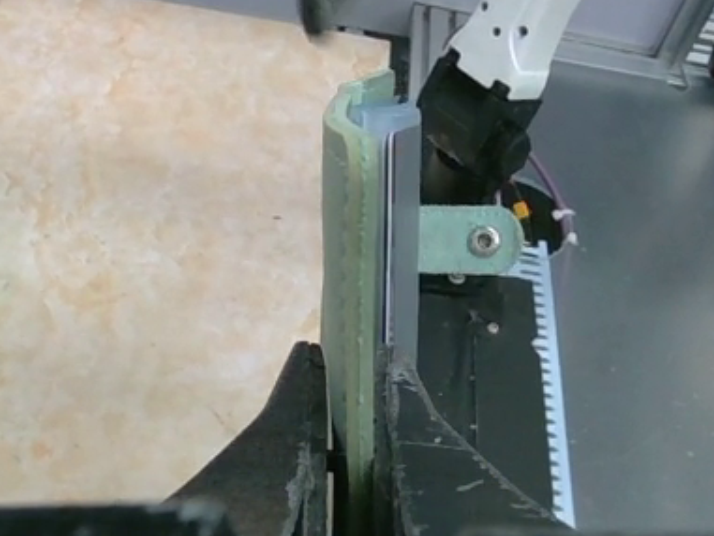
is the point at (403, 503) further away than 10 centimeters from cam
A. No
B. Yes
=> A. No
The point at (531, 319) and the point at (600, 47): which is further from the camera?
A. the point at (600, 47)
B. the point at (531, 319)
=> A. the point at (600, 47)
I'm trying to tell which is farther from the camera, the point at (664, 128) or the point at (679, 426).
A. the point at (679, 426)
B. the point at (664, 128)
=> B. the point at (664, 128)
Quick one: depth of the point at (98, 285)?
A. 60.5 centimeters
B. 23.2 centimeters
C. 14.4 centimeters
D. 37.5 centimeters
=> A. 60.5 centimeters
